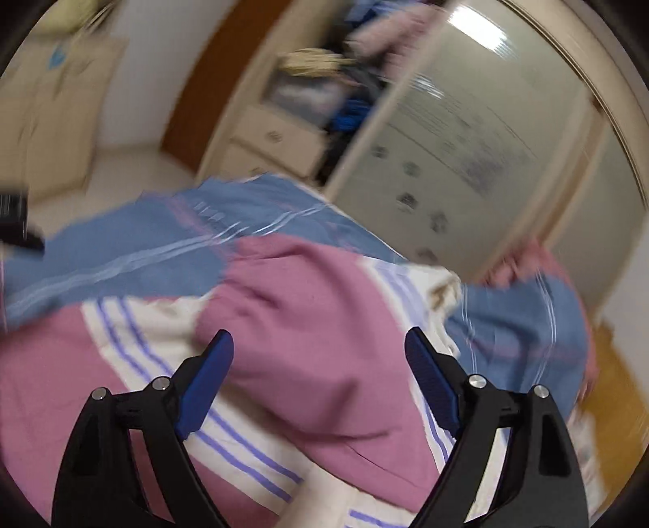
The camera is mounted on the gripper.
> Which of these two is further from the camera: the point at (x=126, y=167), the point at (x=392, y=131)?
The point at (x=126, y=167) is further away.
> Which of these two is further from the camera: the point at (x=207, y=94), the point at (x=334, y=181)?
The point at (x=207, y=94) is further away.
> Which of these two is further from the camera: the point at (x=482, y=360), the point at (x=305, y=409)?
The point at (x=482, y=360) is further away.
